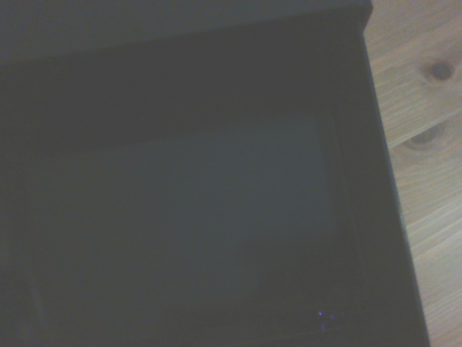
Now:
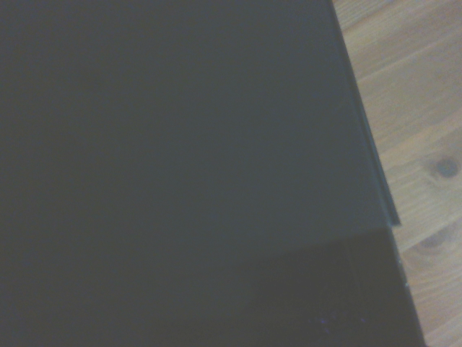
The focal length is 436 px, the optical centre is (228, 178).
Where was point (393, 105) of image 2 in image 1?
[392, 12]
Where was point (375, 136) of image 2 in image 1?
[373, 40]
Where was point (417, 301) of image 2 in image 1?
[405, 192]
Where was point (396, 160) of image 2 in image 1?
[392, 63]
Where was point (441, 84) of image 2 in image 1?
out of view
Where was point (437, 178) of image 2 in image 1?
[430, 80]
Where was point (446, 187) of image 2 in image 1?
[439, 88]
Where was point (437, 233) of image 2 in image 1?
[427, 131]
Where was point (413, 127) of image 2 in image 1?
[410, 33]
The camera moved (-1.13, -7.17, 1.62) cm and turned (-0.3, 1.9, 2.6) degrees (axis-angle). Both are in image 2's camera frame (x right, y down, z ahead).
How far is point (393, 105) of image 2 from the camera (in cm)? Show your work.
In image 1: (392, 12)
Lens distortion: small
Without the rotation = (392, 12) rotated by (0.3, -1.9, -2.6) degrees = (368, 4)
Disparity in y = 4 - 105 = -101 px
Pixels from centre = 4 - 178 = -174 px
Depth = (focal length * move down - pixels from centre * move ahead) / disparity = (436 * (-7.17) - (-174) * 1.62) / (-101) = (-3126.12 - (-281.88)) / (-101) = -2844.24 / (-101) = 28.2 cm
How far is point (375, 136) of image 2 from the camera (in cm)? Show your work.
In image 1: (373, 40)
Lens distortion: small
Without the rotation = (373, 40) rotated by (0.3, -1.9, -2.6) degrees = (351, 33)
Disparity in y = 33 - 136 = -103 px
Pixels from centre = 33 - 178 = -145 px
Depth = (focal length * move down - pixels from centre * move ahead) / disparity = (436 * (-7.17) - (-145) * 1.62) / (-103) = (-3126.12 - (-234.9)) / (-103) = -2891.22 / (-103) = 28.1 cm
